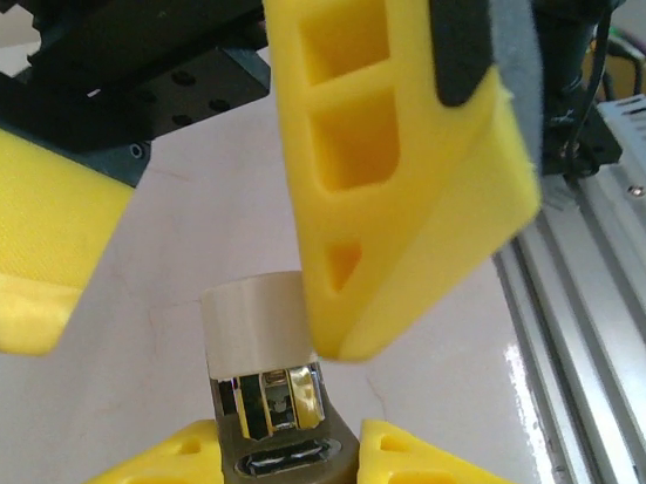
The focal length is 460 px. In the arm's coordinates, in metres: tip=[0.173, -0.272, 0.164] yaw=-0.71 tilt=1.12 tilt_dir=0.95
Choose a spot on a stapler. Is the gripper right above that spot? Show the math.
Stapler: pixel (256, 331)
Where the gripper would land: (293, 452)
Offset right in the picture ≈ 0.001 m
Offset up in the picture ≈ 0.008 m
Picture right, in the arm's axes = (cos(yaw), sin(yaw)) = (cos(-0.71), sin(-0.71)) = (0.758, -0.652)
Picture up, in the arm's axes = (-sin(yaw), cos(yaw)) = (0.652, 0.758)
Move = offset right * picture right + offset up * picture up = 0.001 * (0.758, -0.652) + 0.008 * (0.652, 0.758) = (0.006, 0.005) m
Goal = tip + move = (0.173, -0.272) + (0.006, 0.005) = (0.179, -0.267) m
Length of the move = sqrt(0.006^2 + 0.005^2) = 0.008 m
Lined up (within 0.02 m)? 0.008 < 0.02, so yes
